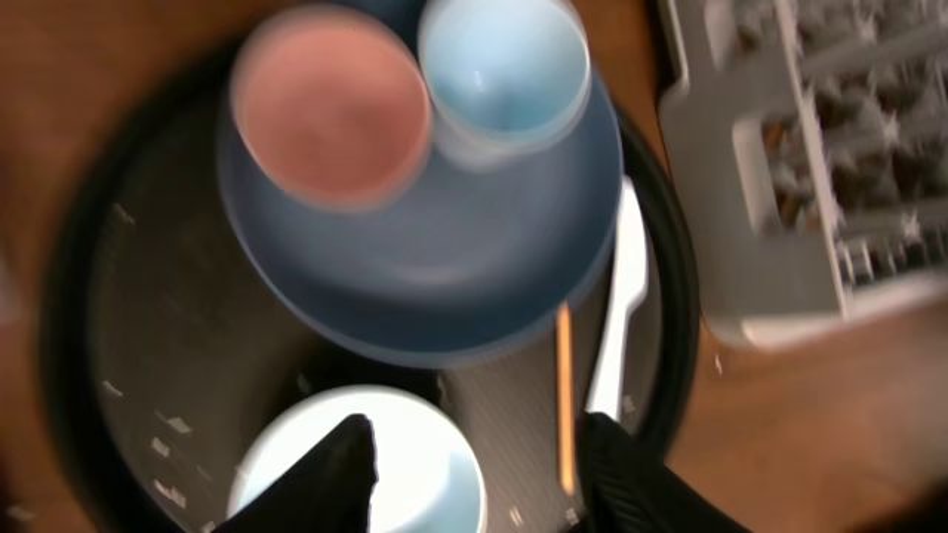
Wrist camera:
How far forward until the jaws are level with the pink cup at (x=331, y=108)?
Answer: 13.7 cm.
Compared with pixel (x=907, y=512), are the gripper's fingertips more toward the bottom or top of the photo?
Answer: Top.
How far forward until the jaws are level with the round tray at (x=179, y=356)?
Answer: 14.0 cm.
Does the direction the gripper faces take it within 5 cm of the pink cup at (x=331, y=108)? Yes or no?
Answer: No.
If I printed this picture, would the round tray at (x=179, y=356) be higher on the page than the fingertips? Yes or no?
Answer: Yes.
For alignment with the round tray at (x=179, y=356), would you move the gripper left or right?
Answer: Left.
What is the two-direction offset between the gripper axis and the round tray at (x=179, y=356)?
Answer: 16.1 cm left, 8.5 cm down.
